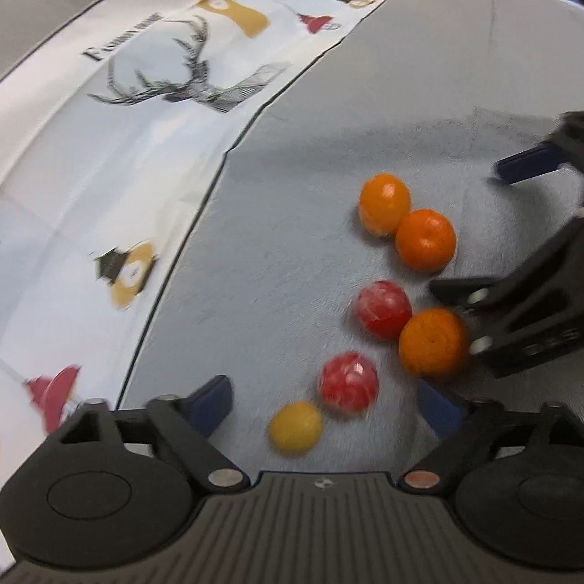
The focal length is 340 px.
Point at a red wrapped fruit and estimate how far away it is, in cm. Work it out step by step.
Pixel: (382, 309)
Opposite edges: (367, 333), (397, 285)
Apparent span = sqrt((397 - 367)^2 + (333 - 285)^2) = 57 px
Physical span: about 3.0 cm
Distance = focal length * physical span / apparent span = 340 * 3.0 / 57 = 17.9 cm
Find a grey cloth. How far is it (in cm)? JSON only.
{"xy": [269, 224], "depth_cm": 23.1}
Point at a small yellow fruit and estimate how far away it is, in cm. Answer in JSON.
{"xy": [295, 426], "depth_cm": 15.4}
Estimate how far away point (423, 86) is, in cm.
25.8
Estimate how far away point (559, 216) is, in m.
0.173
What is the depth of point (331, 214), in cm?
22.0
